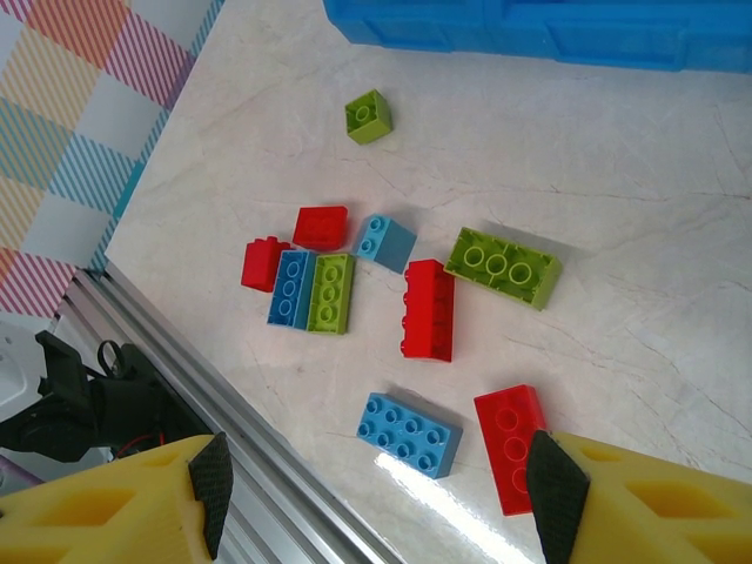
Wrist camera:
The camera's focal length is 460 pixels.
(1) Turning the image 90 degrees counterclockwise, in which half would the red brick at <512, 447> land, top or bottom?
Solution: top
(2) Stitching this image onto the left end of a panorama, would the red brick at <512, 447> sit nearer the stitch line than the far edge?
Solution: yes
